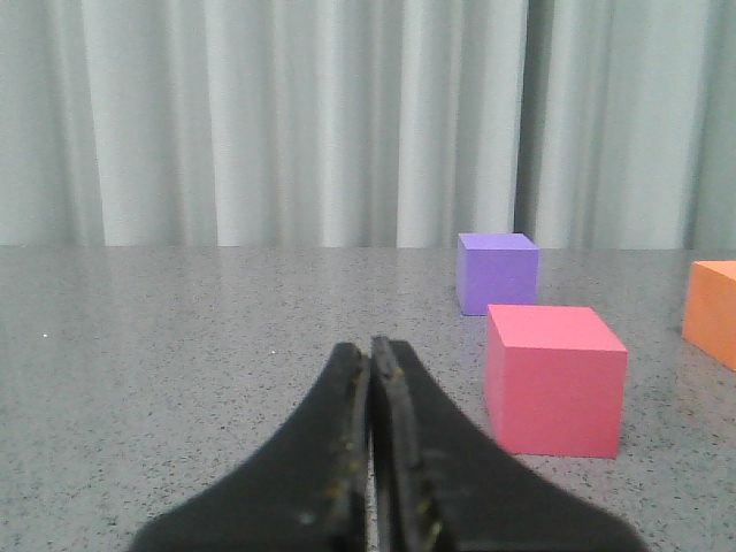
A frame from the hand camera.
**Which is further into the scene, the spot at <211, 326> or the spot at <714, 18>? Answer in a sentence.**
Looking at the spot at <211, 326> and the spot at <714, 18>, the one further back is the spot at <714, 18>.

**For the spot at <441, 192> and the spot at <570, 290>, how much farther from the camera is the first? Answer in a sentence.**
The range offset of the spot at <441, 192> beyond the spot at <570, 290> is 6.7 inches.

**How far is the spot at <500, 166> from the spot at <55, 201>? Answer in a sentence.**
The estimated distance from the spot at <55, 201> to the spot at <500, 166> is 22.8 inches.

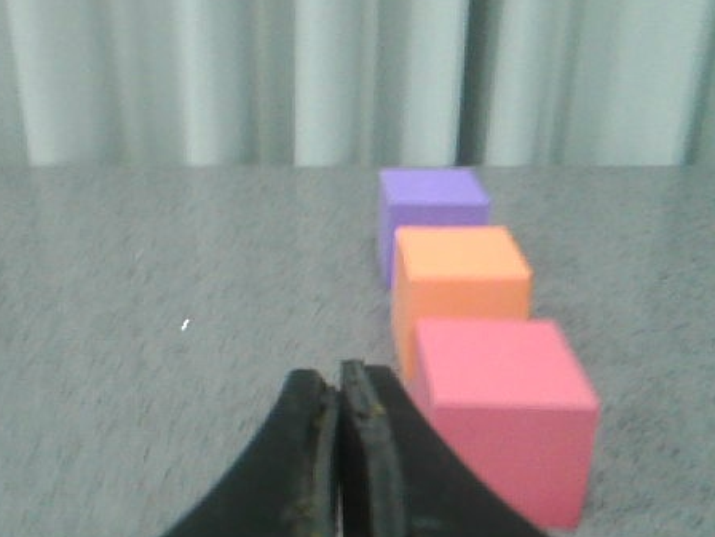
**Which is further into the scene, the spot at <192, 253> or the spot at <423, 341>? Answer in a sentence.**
Looking at the spot at <192, 253> and the spot at <423, 341>, the one further back is the spot at <192, 253>.

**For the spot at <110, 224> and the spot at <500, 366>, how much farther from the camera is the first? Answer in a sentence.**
The range offset of the spot at <110, 224> beyond the spot at <500, 366> is 10.2 inches.

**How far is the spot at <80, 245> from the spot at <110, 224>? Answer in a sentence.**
The estimated distance from the spot at <110, 224> to the spot at <80, 245> is 1.5 inches.

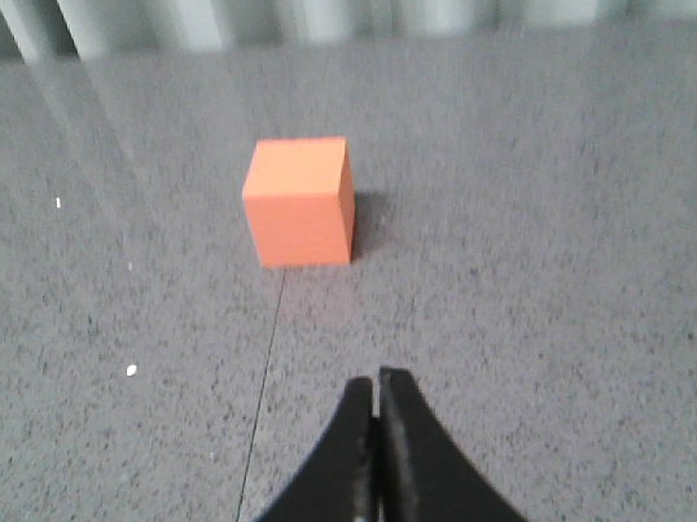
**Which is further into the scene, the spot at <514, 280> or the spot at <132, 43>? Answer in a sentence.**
Looking at the spot at <514, 280> and the spot at <132, 43>, the one further back is the spot at <132, 43>.

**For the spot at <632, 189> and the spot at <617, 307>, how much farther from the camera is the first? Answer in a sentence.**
The range offset of the spot at <632, 189> beyond the spot at <617, 307> is 2.9 inches.

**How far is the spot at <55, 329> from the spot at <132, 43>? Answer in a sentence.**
The estimated distance from the spot at <132, 43> to the spot at <55, 329> is 16.5 inches.

